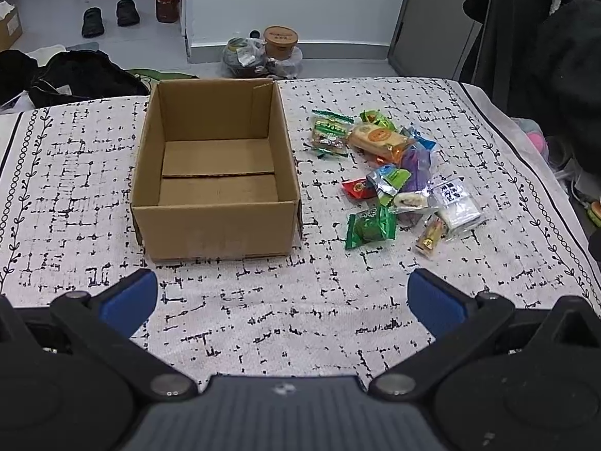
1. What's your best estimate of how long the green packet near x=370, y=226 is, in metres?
~0.057 m
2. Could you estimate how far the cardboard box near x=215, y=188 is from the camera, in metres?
~0.470 m
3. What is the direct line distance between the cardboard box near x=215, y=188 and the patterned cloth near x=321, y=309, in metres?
~0.204 m
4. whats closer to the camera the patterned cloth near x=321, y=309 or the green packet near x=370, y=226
The patterned cloth
